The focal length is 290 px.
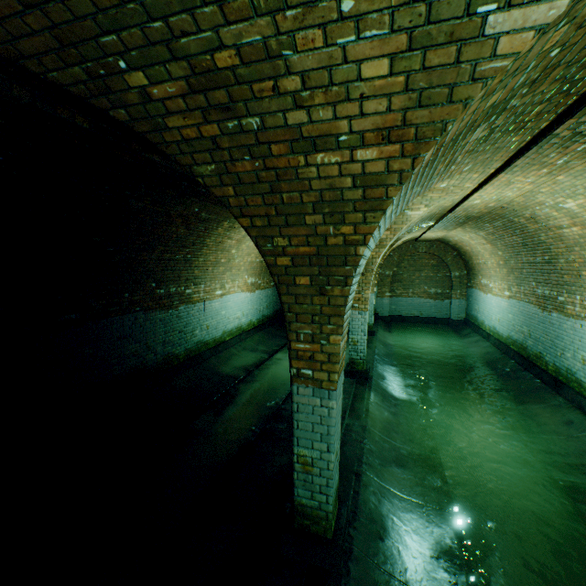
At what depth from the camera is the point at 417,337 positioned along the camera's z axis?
14.2 m

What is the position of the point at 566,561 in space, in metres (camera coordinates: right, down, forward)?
(3.24, 3.18, 3.47)

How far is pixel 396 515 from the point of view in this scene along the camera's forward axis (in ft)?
12.5

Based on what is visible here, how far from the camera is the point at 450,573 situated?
3.19 meters

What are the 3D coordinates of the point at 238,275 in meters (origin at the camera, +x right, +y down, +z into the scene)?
(-2.08, -0.68, 11.19)

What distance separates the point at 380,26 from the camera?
1.38 meters

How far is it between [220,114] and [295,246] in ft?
3.61

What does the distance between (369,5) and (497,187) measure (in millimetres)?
4524

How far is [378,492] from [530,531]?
78.3 inches

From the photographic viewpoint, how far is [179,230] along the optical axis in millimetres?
6938

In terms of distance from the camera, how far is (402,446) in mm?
5348

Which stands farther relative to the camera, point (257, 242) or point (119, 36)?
point (257, 242)

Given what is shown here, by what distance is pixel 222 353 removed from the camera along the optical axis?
9.96 m

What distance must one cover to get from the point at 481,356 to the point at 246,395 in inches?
335

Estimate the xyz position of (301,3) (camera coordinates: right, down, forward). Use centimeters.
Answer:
(4, -133, 134)

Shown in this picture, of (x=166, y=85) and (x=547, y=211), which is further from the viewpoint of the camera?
(x=547, y=211)

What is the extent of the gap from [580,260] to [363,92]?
7213 millimetres

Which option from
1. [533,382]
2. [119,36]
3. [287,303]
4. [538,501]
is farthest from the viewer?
[533,382]

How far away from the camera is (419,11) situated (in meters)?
1.31

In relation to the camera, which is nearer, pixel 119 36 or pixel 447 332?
pixel 119 36

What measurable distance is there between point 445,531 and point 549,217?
6102 mm

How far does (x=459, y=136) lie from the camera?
7.00 ft

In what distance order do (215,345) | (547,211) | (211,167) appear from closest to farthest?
(211,167)
(547,211)
(215,345)
